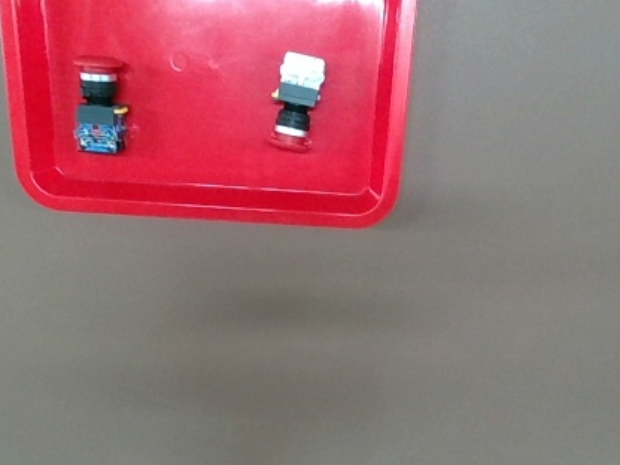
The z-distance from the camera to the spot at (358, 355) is 0.58 metres.
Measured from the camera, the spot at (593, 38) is 0.50 metres away.
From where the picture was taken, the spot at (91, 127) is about 0.50 metres away.
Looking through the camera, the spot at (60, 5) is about 0.50 metres away.
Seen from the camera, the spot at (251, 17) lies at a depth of 0.50 metres.
